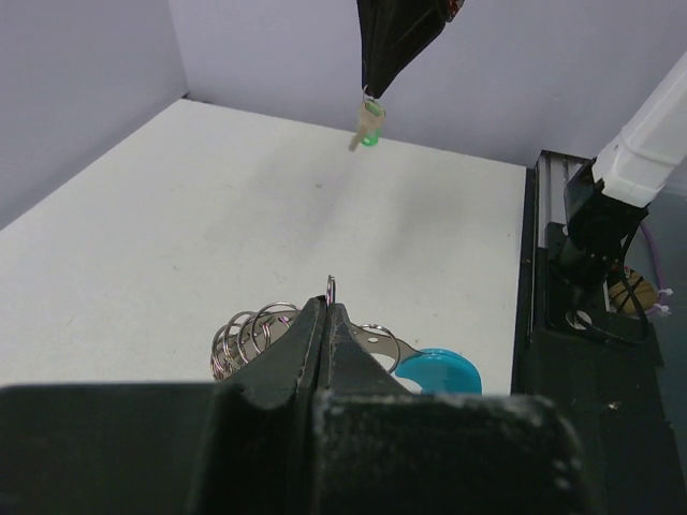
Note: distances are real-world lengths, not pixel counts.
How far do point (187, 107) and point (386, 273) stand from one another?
0.584 meters

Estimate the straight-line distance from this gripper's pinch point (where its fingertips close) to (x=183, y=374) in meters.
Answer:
0.353

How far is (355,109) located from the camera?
0.827 m

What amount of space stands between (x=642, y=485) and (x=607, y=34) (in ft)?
1.969

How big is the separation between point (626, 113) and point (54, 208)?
91.0cm

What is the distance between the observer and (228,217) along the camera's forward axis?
624mm

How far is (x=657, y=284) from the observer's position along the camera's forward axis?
556 millimetres

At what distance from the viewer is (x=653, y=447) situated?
403mm

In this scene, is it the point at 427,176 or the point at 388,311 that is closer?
the point at 388,311

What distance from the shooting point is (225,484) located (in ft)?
0.128

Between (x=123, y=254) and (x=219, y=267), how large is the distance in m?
0.135

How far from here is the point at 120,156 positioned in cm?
72.8

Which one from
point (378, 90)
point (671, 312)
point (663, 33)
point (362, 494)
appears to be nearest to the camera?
point (362, 494)

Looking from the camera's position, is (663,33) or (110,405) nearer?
(110,405)

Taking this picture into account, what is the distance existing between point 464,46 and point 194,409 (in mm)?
780

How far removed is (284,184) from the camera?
0.683 metres

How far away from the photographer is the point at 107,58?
70.6cm

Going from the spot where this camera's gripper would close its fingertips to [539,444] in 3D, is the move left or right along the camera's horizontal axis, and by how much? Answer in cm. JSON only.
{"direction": "right", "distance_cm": 2.0}

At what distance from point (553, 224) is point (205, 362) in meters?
0.515

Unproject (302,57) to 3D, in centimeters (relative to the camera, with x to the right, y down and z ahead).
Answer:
(-7.3, -38.5, 78.9)

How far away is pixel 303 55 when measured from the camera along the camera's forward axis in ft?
2.581

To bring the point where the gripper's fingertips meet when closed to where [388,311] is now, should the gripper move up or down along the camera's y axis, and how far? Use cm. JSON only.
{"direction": "down", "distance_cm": 4.2}

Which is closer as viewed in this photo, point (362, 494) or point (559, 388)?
point (362, 494)

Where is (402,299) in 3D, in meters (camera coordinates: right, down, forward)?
(0.075, 0.046, 0.524)

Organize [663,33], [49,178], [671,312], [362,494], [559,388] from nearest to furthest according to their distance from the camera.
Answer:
1. [362,494]
2. [559,388]
3. [671,312]
4. [663,33]
5. [49,178]

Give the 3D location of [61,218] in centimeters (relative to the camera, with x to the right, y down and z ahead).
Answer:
(-41.0, -6.5, 61.3)

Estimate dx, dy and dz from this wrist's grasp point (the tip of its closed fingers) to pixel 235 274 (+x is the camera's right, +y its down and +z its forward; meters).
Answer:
(-0.131, -0.002, 0.396)
